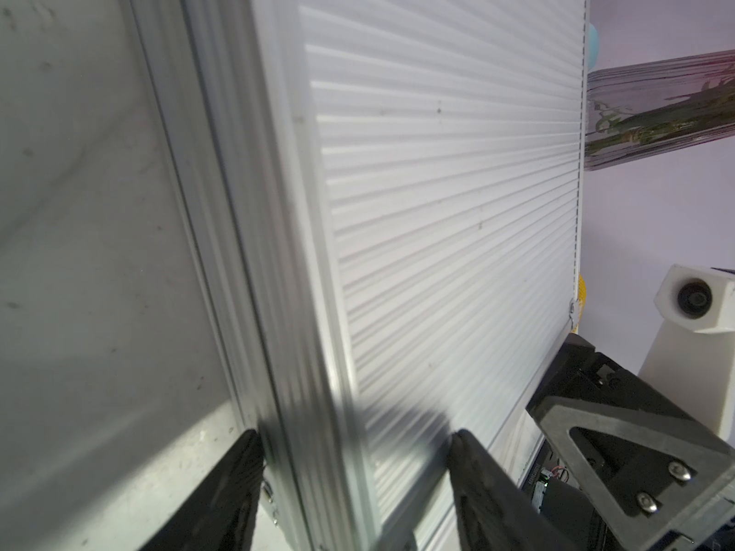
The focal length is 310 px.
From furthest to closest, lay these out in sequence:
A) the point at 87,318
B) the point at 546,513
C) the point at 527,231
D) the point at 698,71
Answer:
the point at 546,513
the point at 698,71
the point at 527,231
the point at 87,318

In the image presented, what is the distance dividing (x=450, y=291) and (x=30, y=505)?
117mm

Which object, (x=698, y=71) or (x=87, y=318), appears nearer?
(x=87, y=318)

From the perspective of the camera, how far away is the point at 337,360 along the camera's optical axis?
0.062 m

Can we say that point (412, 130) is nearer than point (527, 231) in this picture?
Yes

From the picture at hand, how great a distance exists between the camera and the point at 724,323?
17.3cm

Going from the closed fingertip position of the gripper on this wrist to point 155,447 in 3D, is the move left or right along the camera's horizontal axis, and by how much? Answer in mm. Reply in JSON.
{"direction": "left", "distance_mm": 63}

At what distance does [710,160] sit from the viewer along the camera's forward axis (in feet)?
1.409

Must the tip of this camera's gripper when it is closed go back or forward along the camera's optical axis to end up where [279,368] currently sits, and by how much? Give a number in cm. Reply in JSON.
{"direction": "back", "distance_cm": 2.6}

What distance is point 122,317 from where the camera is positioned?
3.36 inches

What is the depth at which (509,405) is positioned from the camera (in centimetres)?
13.2

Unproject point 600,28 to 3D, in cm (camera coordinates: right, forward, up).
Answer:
(34.2, 45.7, 34.1)

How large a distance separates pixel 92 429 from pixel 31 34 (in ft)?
0.302

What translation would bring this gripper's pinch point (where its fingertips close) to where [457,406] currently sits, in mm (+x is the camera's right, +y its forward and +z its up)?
(30, 2, 11)

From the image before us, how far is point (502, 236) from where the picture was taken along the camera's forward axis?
0.342 ft

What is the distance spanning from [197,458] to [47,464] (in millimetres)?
38

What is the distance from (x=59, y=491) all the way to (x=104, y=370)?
0.098ft

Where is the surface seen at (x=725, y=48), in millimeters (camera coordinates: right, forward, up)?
(447, 392, 266)

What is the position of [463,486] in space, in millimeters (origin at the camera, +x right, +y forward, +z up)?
(26, 85, -53)

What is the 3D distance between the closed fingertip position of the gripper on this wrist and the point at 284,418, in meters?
0.033

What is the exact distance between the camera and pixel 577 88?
169mm

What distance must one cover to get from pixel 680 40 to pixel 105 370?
2.194 ft

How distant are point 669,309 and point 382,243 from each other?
0.230m

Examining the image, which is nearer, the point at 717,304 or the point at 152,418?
the point at 152,418

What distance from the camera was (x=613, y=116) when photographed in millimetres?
345

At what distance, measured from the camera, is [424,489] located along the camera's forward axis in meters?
0.090

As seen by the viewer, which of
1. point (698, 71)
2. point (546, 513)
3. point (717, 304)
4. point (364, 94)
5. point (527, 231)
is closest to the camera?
point (364, 94)
